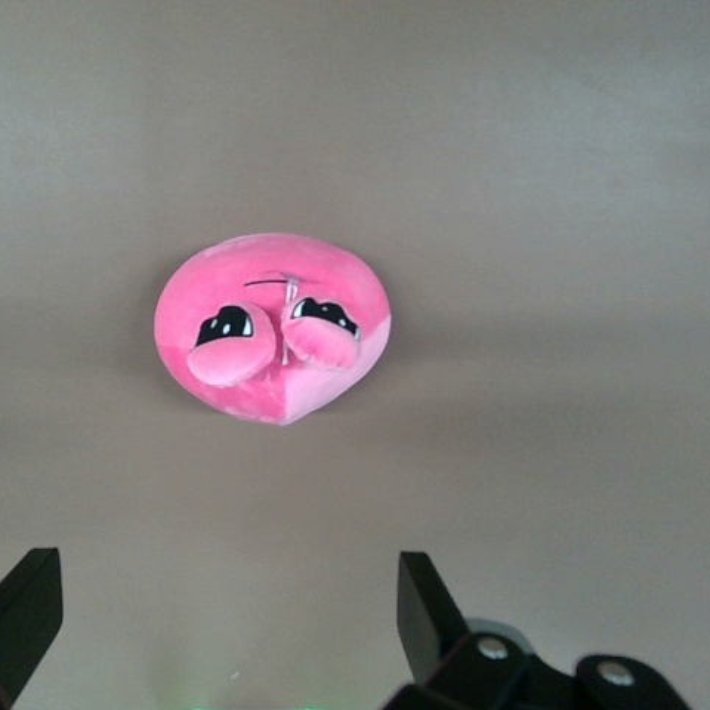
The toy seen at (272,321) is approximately 18.0 cm in width.
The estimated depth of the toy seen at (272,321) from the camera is 40.3 cm.
